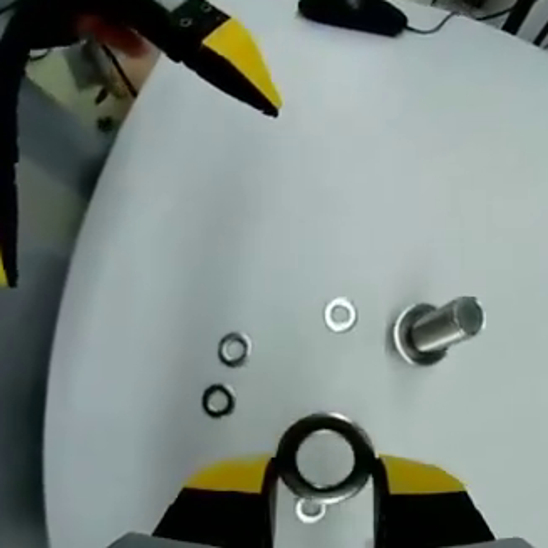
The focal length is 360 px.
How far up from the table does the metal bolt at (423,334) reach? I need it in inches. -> 2.6
